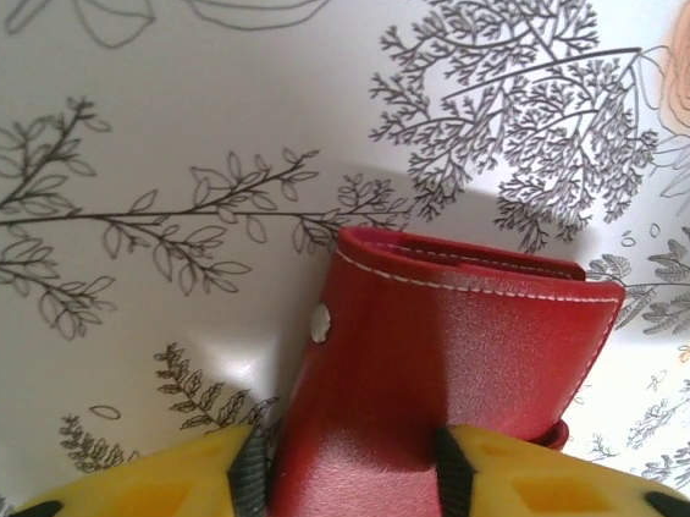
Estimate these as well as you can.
How far is the surface at 106,488 from me, looking through this camera? Answer: 6.6 cm.
Which of the surface at 542,39 and the surface at 112,75 is the camera farther from? Answer: The surface at 542,39.
Is the camera more than 4.3 cm away from the surface at 368,172? Answer: Yes.
